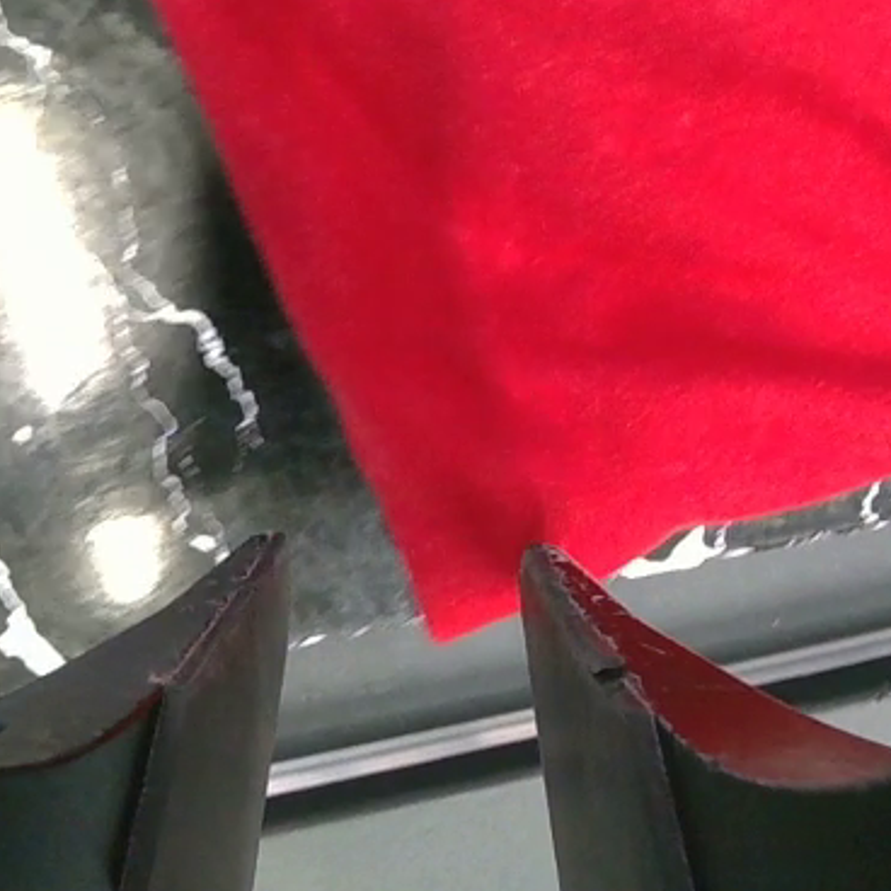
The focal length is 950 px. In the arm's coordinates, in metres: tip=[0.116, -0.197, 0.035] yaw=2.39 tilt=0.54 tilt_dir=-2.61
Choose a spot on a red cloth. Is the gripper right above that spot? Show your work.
Red cloth: at (717, 190)
Going straight down, the gripper lands at: (399, 556)
Error right in the picture ≈ 0.048 m
Error up in the picture ≈ 0.059 m
Picture right, in the arm's axes = (cos(yaw), sin(yaw)) = (cos(2.39), sin(2.39)) = (-0.731, 0.683)
Picture up, in the arm's axes = (-sin(yaw), cos(yaw)) = (-0.683, -0.731)
Move = error right × picture right + error up × picture up = 0.048 × (-0.731, 0.683) + 0.059 × (-0.683, -0.731) = (-0.075, -0.010) m
Goal = tip + move = (0.116, -0.197) + (-0.075, -0.010) = (0.041, -0.207) m
Distance to move = √((-0.075)² + (-0.010)²) = 0.076 m
Lined up (within 0.02 m)? 0.076 ≥ 0.02, so no
